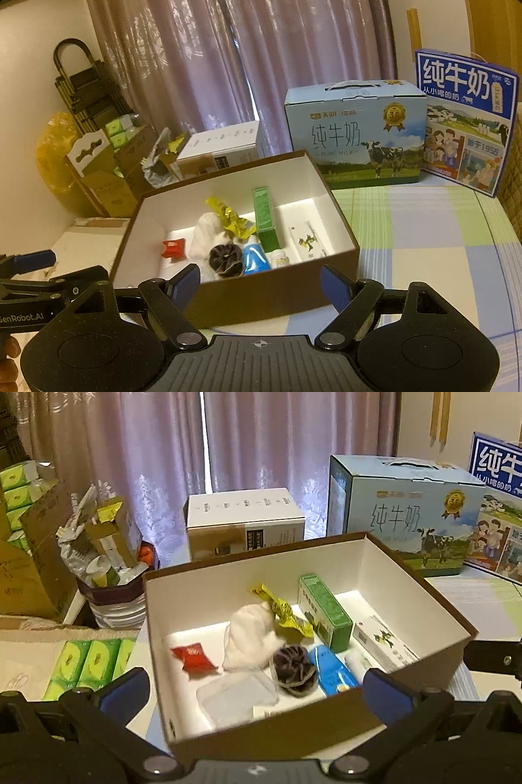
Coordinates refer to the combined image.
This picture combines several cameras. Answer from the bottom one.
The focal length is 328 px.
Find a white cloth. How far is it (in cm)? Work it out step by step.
Location: (250, 639)
Edge pixels: (249, 604), (255, 669)
Span in pixels = sqrt((255 - 249)**2 + (669 - 604)**2) = 65 px
True span ~ 8.7 cm
Depth = focal length * true span / span in pixels = 328 * 8.7 / 65 = 43.9 cm
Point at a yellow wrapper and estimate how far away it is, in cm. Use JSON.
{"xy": [283, 613], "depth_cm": 43.4}
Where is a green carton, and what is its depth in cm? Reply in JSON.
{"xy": [325, 611], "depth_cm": 43.2}
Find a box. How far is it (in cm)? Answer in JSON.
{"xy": [279, 736], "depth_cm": 26.9}
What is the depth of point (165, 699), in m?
0.30
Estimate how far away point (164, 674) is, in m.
0.36
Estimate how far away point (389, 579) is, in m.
0.46
